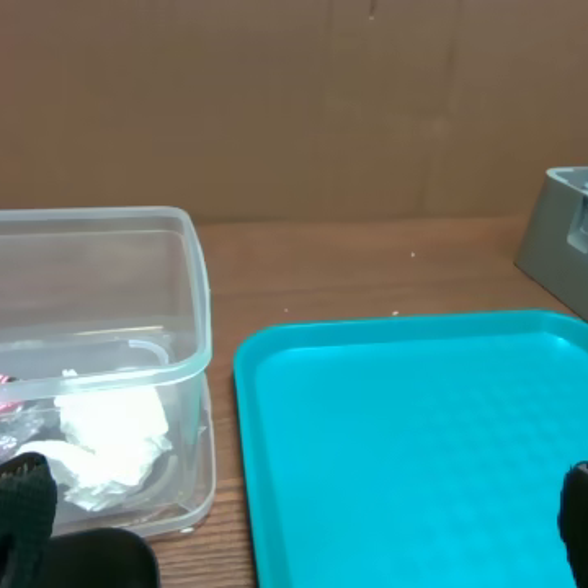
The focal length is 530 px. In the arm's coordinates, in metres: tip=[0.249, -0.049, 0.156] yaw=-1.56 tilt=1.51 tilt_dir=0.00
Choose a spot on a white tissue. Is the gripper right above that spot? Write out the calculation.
White tissue: pixel (115, 422)
Where the gripper would land: below the picture
Gap right in the picture ~ -0.075 m
Gap up in the picture ~ 0.105 m
Picture right, in the arm's axes = (cos(yaw), sin(yaw)) = (cos(-1.56), sin(-1.56)) = (0.011, -1.000)
Picture up, in the arm's axes = (-sin(yaw), cos(yaw)) = (1.000, 0.011)
Move = gap right * picture right + gap up * picture up = -0.075 * (0.011, -1.000) + 0.105 * (1.000, 0.011) = (0.104, 0.076) m
Goal = tip + move = (0.249, -0.049) + (0.104, 0.076) = (0.353, 0.027) m
Distance to move = sqrt(0.104**2 + 0.076**2) = 0.129 m
Lined up (within 0.02 m)? 0.129 >= 0.02, so no
